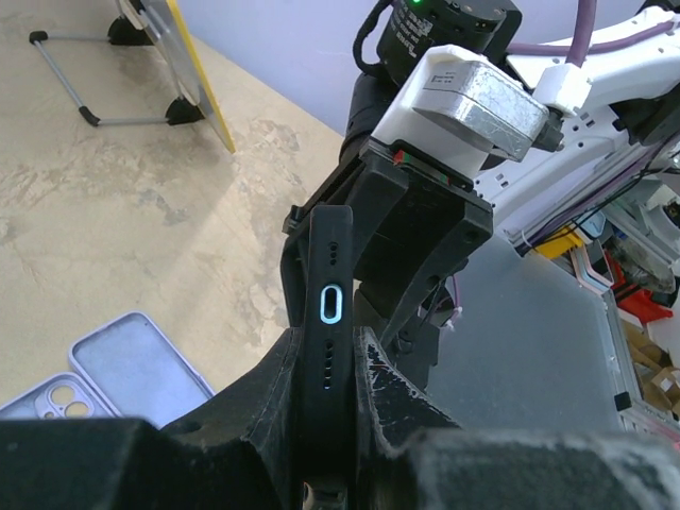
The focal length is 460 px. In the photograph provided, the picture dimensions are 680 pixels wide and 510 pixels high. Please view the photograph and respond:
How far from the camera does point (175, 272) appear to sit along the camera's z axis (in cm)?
48.8

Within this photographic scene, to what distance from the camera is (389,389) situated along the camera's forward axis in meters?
0.091

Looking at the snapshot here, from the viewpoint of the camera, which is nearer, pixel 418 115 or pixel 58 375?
pixel 418 115

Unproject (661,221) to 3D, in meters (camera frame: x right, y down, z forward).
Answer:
(0.973, -0.101, 1.335)

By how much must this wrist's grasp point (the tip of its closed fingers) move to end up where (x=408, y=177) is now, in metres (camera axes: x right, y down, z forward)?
(0.035, -0.063, 0.067)

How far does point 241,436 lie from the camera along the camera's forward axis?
2.59 inches

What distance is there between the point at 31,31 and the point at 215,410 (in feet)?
2.227

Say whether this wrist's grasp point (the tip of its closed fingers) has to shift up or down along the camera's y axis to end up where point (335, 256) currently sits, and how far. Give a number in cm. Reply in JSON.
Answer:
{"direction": "up", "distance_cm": 2.6}

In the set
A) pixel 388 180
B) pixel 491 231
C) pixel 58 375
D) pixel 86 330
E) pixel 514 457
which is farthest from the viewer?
pixel 86 330

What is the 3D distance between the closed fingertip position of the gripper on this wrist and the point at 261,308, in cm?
38.1

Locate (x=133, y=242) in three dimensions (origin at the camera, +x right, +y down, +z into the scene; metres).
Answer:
(-0.214, -0.013, 0.481)

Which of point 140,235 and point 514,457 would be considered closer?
point 514,457

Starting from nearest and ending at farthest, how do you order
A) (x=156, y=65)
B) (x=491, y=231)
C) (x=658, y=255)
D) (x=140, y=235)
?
(x=491, y=231) < (x=140, y=235) < (x=156, y=65) < (x=658, y=255)

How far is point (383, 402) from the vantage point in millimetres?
84

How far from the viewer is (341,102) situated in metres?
0.797

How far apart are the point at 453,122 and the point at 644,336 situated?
127.32 inches

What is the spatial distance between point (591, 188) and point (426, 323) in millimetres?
430

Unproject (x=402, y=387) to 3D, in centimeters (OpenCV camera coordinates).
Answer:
(1.3, 2.7, 9.2)

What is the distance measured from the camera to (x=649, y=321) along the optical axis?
114.04 inches

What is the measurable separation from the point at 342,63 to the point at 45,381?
618 mm

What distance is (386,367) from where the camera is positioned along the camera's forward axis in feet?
0.341

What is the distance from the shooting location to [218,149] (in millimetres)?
628

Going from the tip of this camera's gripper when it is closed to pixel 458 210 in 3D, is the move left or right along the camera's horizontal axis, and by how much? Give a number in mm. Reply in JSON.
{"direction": "right", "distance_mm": 61}

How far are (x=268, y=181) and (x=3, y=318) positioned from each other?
352mm

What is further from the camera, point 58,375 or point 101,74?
point 101,74

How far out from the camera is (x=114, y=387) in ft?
1.278

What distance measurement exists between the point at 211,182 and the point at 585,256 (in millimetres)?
798
